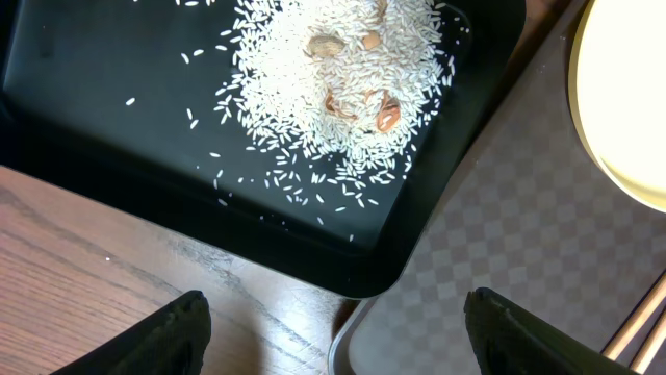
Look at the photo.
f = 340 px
Along the viewing direction, how far away is the black tray @ (91,51)?
=> 19.6 cm
Which direction and how far sideways to align the fingertips with the black tray @ (91,51)?
=> 14.3 cm left
Looking at the wrist camera feed, what's the up/down separation between the black tray @ (91,51) and the gripper's pointing line?
=> 5.8 cm up
